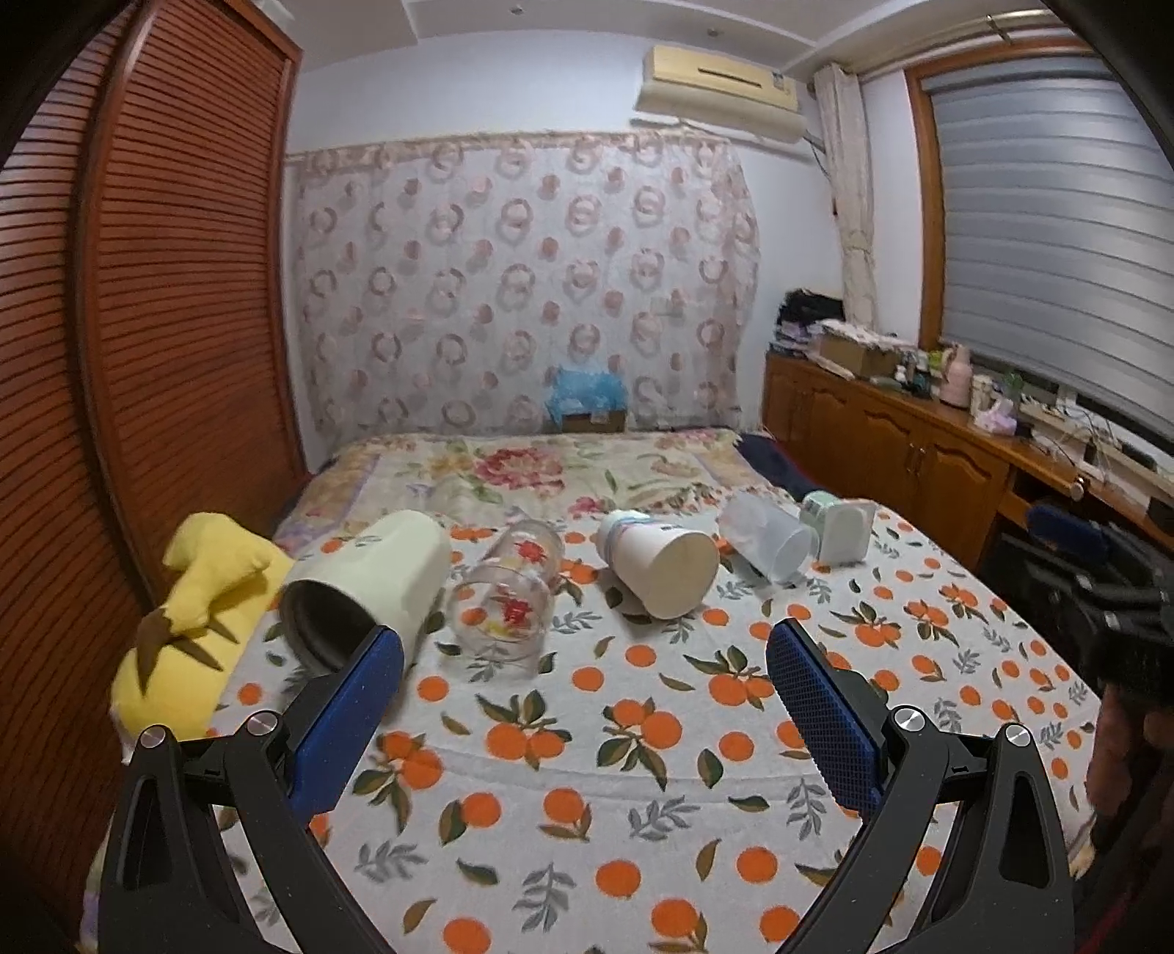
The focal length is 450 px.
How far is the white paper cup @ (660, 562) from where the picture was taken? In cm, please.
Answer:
30.7cm
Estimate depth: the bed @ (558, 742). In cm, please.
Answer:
23.2cm
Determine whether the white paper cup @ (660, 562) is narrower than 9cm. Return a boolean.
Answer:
true
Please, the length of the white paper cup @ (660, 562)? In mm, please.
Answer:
97mm
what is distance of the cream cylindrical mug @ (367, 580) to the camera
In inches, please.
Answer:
9.3in
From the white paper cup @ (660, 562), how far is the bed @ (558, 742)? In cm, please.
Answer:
13.9cm
